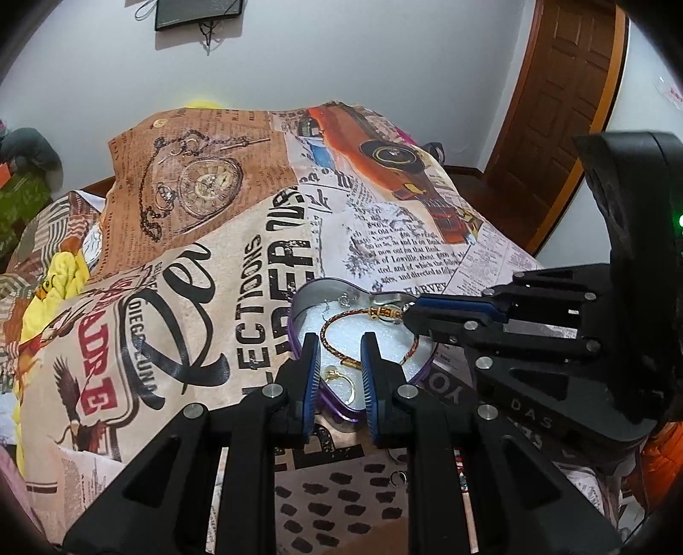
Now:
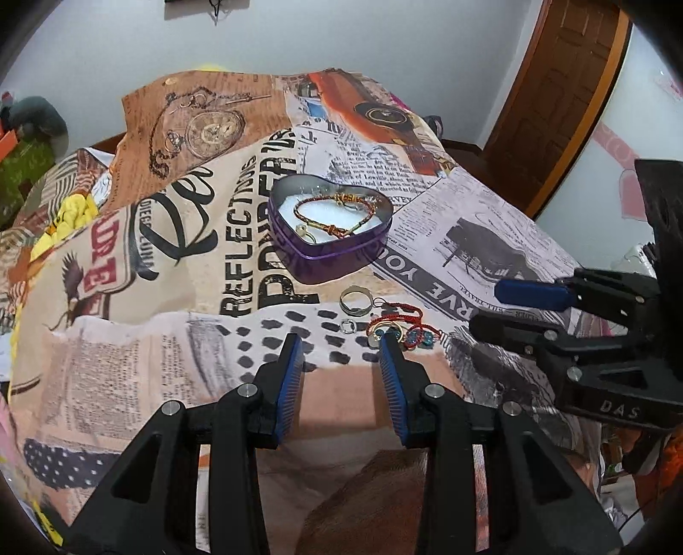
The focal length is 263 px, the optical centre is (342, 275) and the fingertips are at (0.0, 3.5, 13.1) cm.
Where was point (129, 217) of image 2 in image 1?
[119, 322]
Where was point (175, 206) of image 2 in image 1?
[170, 309]
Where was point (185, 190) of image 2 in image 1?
[179, 282]
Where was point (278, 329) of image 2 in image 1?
[324, 495]
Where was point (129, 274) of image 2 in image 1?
[130, 402]
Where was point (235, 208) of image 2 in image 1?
[244, 322]
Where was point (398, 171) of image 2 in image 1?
[427, 245]
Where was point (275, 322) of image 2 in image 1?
[320, 486]
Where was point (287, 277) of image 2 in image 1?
[324, 425]
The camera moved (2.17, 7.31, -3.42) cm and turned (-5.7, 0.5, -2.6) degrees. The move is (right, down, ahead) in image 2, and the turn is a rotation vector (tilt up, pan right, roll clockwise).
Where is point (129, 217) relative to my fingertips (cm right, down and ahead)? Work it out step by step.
In image 1: (119, 322)
Lens distortion: too large to triangulate
Depth ≈ 19.2 cm
Right of the camera ≈ -21.0 cm
Down from the camera ≈ -5.7 cm
From the fingertips = (right, down, depth) - fingertips = (-21.0, -5.7, 19.2) - (0.0, 3.5, 13.1) = (-21.0, -9.2, 6.1) cm
Would the fingertips close on that exact spot? no
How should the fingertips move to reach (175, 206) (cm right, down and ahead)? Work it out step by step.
In image 1: (170, 309)
Lens distortion: too large to triangulate
Depth ≈ 22.1 cm
Right of the camera ≈ -16.9 cm
Down from the camera ≈ -6.9 cm
From the fingertips = (right, down, depth) - fingertips = (-16.9, -6.9, 22.1) - (0.0, 3.5, 13.1) = (-16.9, -10.4, 9.0) cm
Would the fingertips close on that exact spot? no
